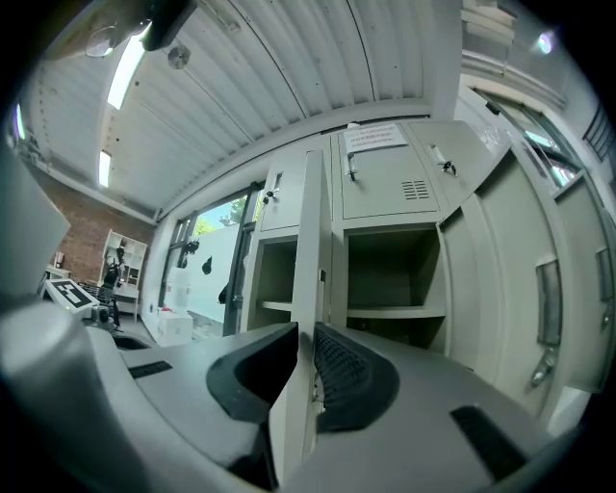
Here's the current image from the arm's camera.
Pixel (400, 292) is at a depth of 60.0 cm.
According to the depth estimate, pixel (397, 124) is 41.5 cm from the camera.
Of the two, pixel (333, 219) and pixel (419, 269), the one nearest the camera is pixel (333, 219).
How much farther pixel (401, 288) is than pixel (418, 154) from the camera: 24.9 cm.
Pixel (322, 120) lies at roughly 117.5 cm from the camera.
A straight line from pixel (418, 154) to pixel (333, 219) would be 36.3 cm long.
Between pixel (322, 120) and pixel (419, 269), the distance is 156.0 cm.
